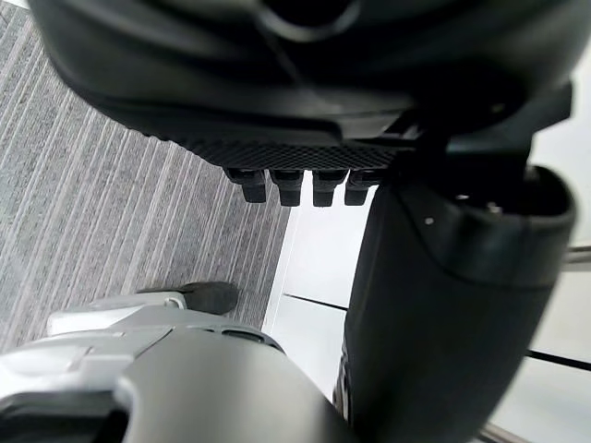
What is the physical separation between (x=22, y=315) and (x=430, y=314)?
0.691m

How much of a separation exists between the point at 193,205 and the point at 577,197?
0.590 m

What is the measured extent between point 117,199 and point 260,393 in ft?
1.999

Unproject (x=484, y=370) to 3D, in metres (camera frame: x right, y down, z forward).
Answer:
(0.034, 0.026, 0.053)

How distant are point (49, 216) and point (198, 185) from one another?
26.4 cm

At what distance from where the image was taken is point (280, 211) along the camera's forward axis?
653 mm

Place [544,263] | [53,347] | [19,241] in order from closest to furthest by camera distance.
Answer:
1. [544,263]
2. [53,347]
3. [19,241]

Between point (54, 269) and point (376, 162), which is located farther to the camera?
point (54, 269)

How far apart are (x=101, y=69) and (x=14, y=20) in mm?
797

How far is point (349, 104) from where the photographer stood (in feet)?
0.163

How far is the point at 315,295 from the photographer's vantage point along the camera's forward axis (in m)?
0.386

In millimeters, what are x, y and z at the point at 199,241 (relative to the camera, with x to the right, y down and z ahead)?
(-229, 12, 585)

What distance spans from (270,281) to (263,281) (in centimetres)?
1.5

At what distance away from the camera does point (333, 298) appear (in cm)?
33.0

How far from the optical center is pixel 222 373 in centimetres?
6.3

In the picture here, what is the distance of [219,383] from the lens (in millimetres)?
60

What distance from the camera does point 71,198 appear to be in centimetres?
52.0

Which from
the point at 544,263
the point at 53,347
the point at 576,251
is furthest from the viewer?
the point at 576,251

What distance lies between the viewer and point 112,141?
549mm

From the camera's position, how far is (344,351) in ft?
0.255

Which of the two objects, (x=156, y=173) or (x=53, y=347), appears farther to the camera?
(x=156, y=173)

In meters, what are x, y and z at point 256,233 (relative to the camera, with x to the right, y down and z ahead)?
(-0.117, -0.004, 0.629)

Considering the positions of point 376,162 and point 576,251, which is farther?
point 576,251
